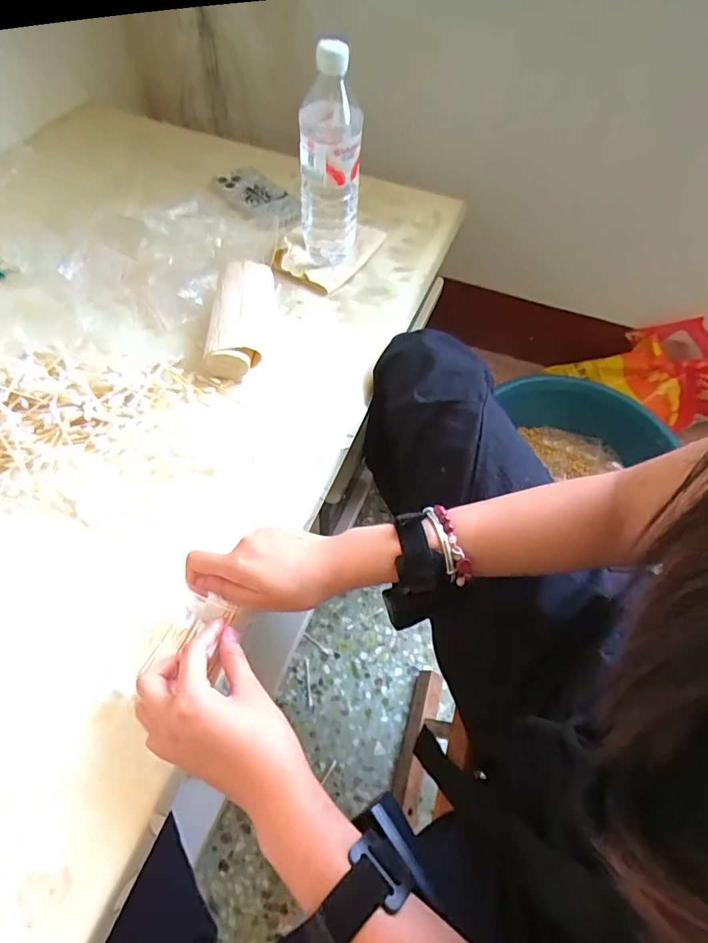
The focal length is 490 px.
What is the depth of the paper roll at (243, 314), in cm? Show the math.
Opposite edges: (253, 262), (228, 381)
Real span ~ 13.9 cm
Span in the image = sqrt((253 - 228)**2 + (381 - 262)**2) = 122 px
Depth = focal length * real span / span in the image = 490 * 13.9 / 122 = 55.8 cm
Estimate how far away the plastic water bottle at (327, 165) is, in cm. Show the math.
Opposite edges: (331, 38), (330, 265)
Real span ~ 26.0 cm
Span in the image = sqrt((331 - 330)**2 + (265 - 38)**2) = 227 px
Depth = focal length * real span / span in the image = 490 * 26.0 / 227 = 56.1 cm
